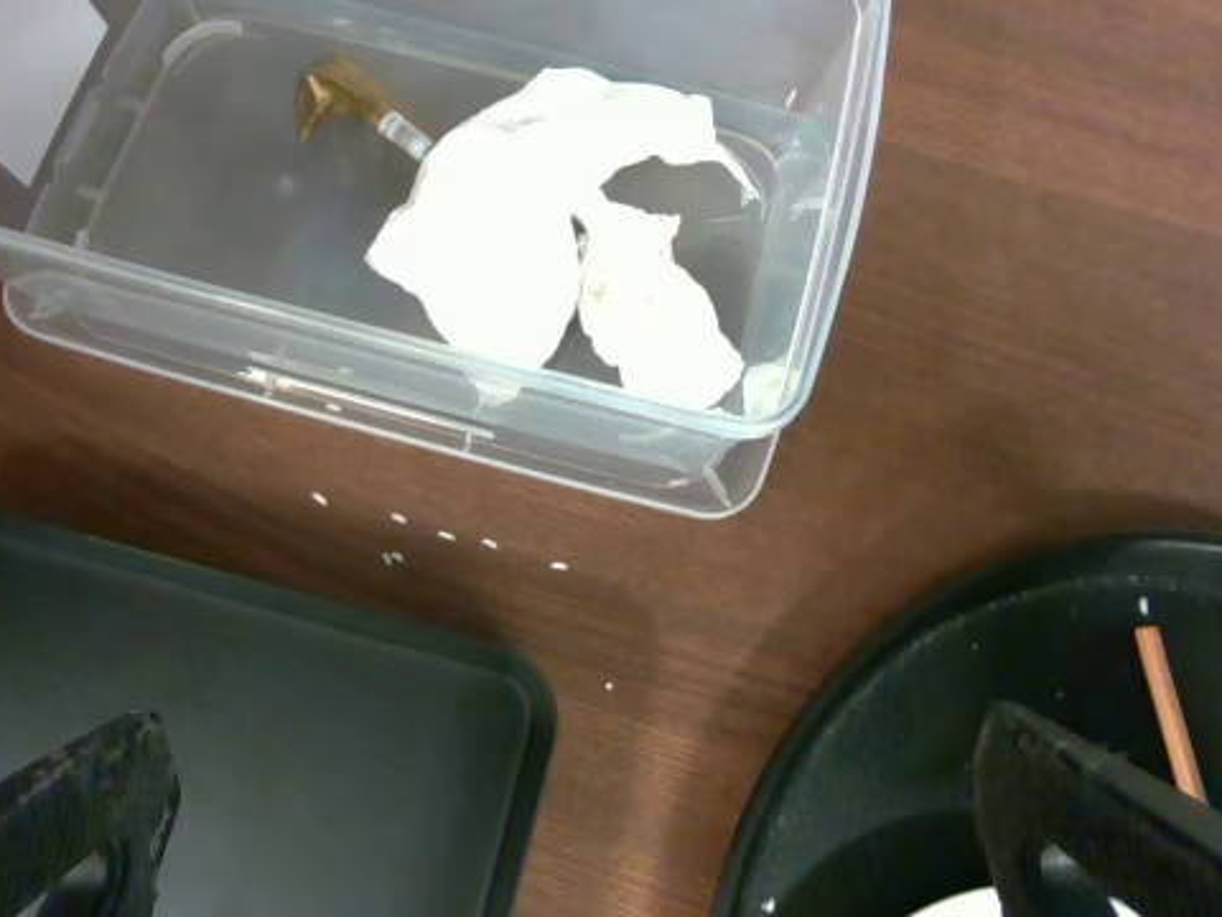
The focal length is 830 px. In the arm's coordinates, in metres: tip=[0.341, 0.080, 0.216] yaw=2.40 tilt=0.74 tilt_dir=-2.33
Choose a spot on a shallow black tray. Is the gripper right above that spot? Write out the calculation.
Shallow black tray: pixel (360, 727)
Where the gripper would land: (565, 716)
Error right in the image ~ -0.077 m
Error up in the image ~ -0.005 m
Image right, in the arm's axes = (cos(yaw), sin(yaw)) = (cos(2.40), sin(2.40)) = (-0.737, 0.675)
Image up, in the arm's axes = (-sin(yaw), cos(yaw)) = (-0.675, -0.737)
Move = error right * image right + error up * image up = -0.077 * (-0.737, 0.675) + (-0.005) * (-0.675, -0.737) = (0.060, -0.048) m
Target = tip + move = (0.341, 0.080) + (0.060, -0.048) = (0.401, 0.032) m
Length of the move = sqrt(0.060**2 + (-0.048)**2) = 0.077 m
Lined up (within 0.02 m)? 0.077 >= 0.02, so no
